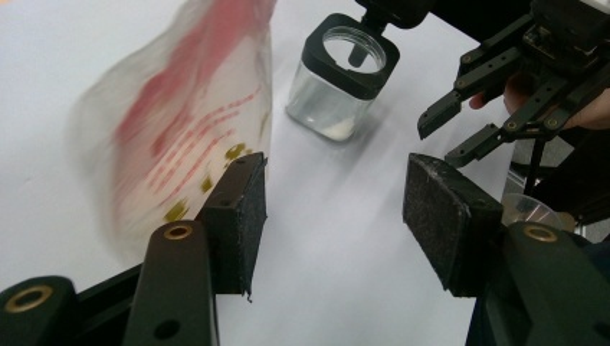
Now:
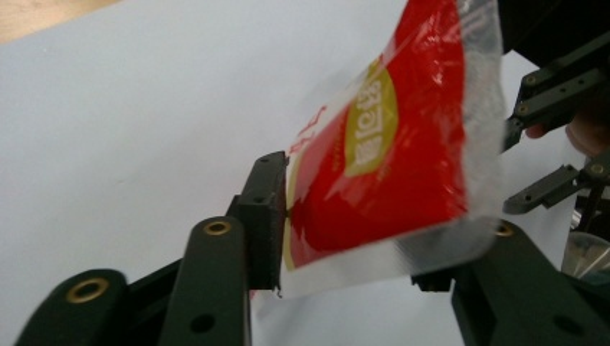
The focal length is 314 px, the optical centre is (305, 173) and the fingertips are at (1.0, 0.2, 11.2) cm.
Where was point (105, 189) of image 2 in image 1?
[11, 189]
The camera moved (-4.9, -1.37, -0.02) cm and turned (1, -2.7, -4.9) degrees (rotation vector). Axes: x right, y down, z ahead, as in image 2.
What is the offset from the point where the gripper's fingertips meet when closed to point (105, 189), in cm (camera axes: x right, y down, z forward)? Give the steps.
In image 1: (11, 189)
Lens distortion: small
With the camera's turn undone = (11, 189) rotated by (-1, 2.7, 4.9) degrees = (37, 170)
Parallax in x = 37 − 105 = -68 px
Pixels from centre = 37 − 305 = -268 px
Depth = (focal length × move right − pixels from centre × move ahead) ÷ parallax = (314 × (-4.9) − (-268) × (-0.02)) ÷ (-68) = (-1538.6 − 5.36) ÷ (-68) = -1543.96 ÷ (-68) = 22.7 cm
Right of the camera = (x − centre x) × depth ÷ focal length = (105 − 305) × 22.7 ÷ 314 = -14.5 cm
Down from the camera = (y − centre y) × depth ÷ focal length = (189 − 173) × 22.7 ÷ 314 = 1.2 cm
Offset = (right, down, depth) − fingertips = (-14.5, 1.2, 22.7) − (1.0, 0.2, 11.2) = (-15.5, 1.0, 11.5) cm
Between the fingers? no
